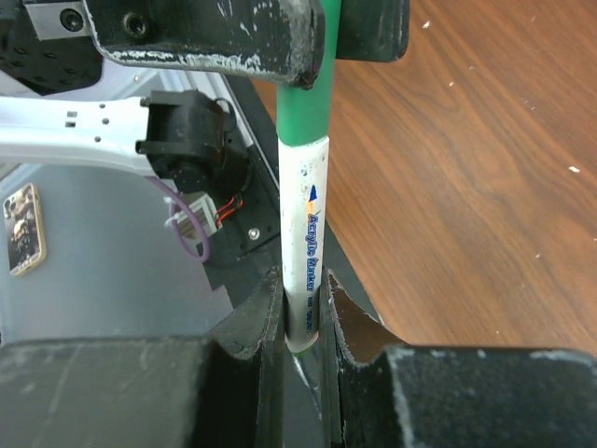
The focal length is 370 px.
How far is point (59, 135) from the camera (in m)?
0.322
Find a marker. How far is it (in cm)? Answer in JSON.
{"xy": [303, 109], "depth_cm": 8.1}
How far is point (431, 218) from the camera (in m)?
0.375
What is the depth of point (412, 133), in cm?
40.3
